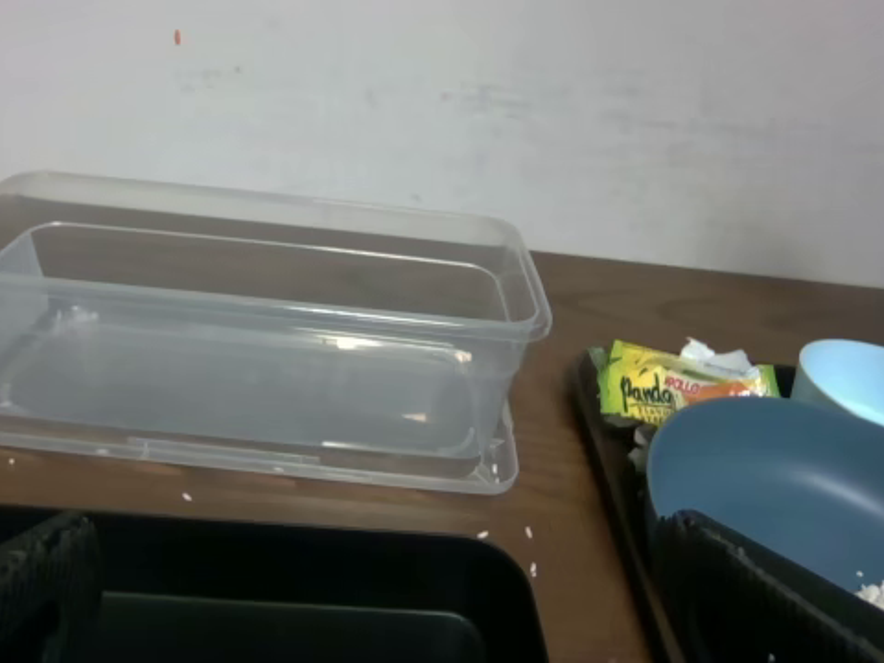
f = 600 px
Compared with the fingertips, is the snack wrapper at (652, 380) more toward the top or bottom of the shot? The snack wrapper at (652, 380) is closer to the top edge than the fingertips.
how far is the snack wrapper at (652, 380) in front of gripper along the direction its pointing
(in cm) I'd say 23.1 centimeters.
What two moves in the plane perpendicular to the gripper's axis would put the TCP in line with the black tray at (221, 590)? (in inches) Go 2.6 inches left and 5.5 inches down.
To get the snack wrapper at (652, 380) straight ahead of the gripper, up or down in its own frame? It's down.
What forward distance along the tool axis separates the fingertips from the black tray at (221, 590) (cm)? Approximately 11.0 centimeters.
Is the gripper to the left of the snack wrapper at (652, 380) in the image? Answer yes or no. yes
